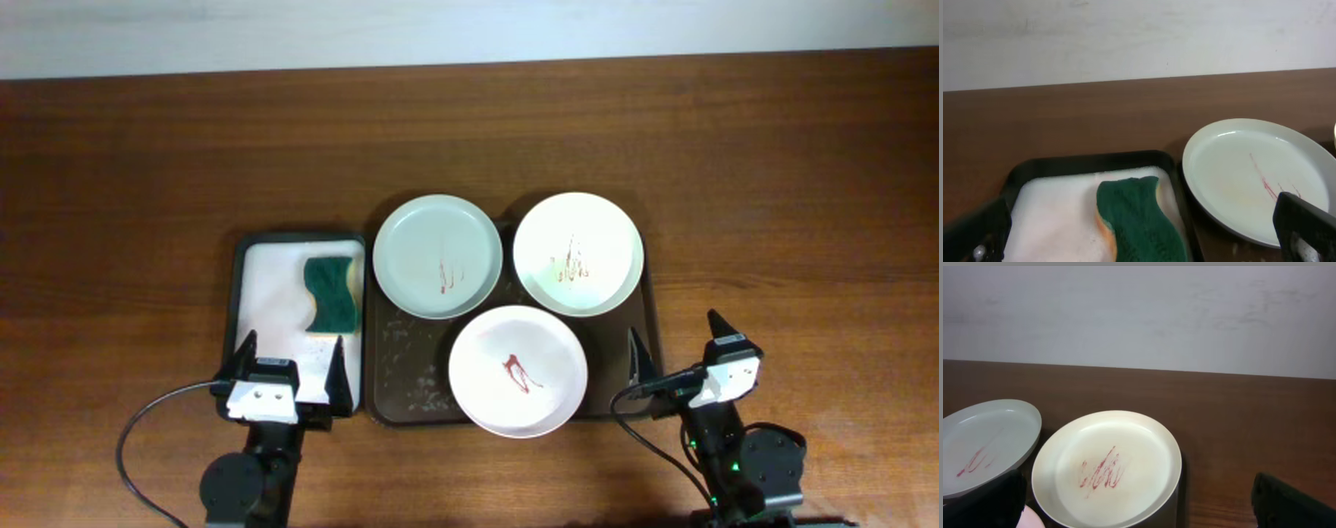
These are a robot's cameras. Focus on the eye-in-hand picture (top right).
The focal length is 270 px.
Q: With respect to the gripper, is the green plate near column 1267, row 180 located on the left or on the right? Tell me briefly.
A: Right for the green plate near column 1267, row 180.
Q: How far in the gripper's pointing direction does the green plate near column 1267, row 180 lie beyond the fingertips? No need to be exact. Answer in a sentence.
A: The green plate near column 1267, row 180 is 185 mm ahead.
